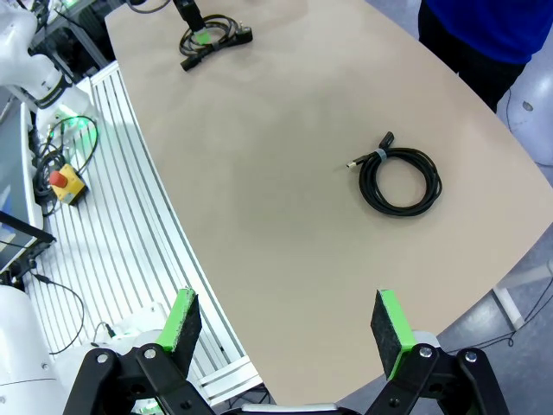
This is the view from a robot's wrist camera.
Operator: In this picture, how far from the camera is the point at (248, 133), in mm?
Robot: about 528 mm
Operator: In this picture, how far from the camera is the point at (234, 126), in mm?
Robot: about 537 mm
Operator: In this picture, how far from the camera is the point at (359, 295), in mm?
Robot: about 420 mm
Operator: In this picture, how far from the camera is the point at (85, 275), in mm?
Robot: about 653 mm
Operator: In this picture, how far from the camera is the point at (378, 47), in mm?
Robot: about 557 mm
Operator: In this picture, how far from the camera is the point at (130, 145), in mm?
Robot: about 750 mm
